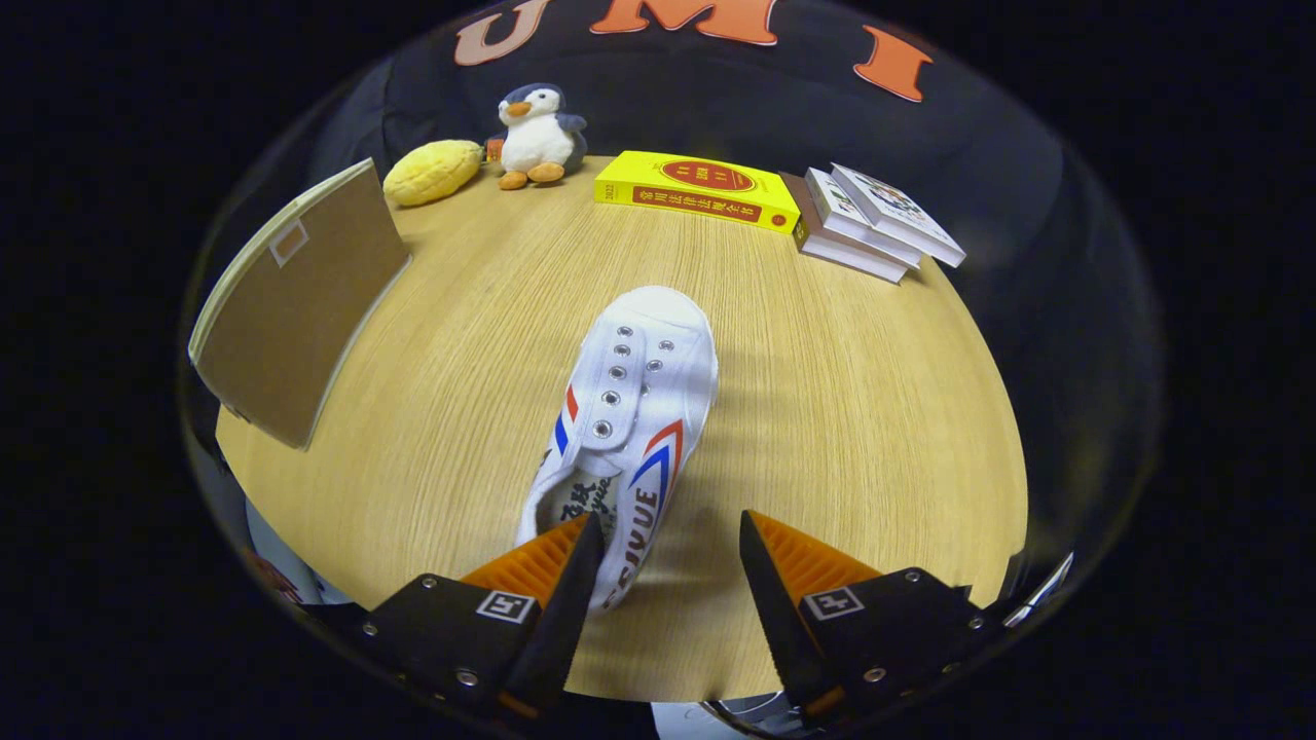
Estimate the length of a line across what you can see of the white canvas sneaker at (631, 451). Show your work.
Physical size ~ 6.9 cm
Edges: (556, 423), (682, 471)
Size in pixels = sqrt((682 - 556)**2 + (471 - 423)**2) = 135 px
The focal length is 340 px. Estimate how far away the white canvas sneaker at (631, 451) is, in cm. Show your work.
Depth = focal length * physical size / size in pixels = 340 * 6.9 / 135 = 17.4 cm
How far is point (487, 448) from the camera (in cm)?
19.3
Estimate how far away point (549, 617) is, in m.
0.068
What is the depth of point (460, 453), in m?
0.188
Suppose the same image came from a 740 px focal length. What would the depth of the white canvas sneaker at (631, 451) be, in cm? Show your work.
Depth = focal length * physical size / size in pixels = 740 * 6.9 / 135 = 37.8 cm
